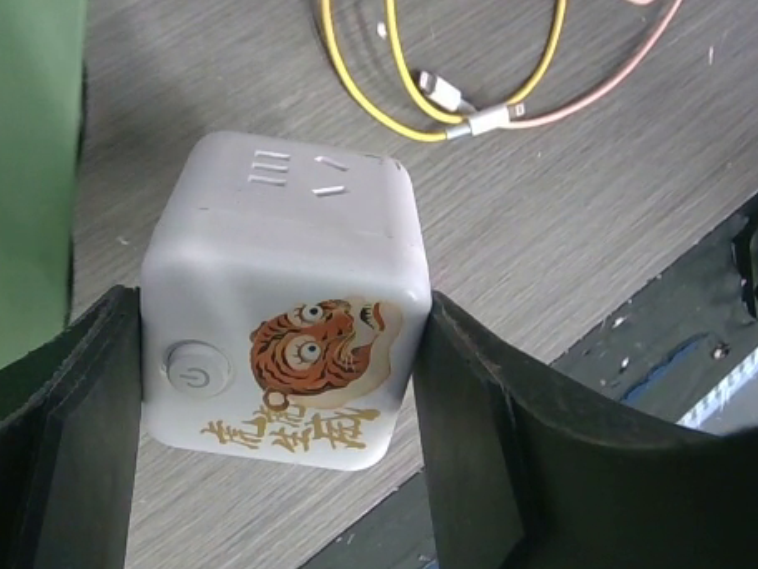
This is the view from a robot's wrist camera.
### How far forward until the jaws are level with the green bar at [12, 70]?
approximately 3.3 cm

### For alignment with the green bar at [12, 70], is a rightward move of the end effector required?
no

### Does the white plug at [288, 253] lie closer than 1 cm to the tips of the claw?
no

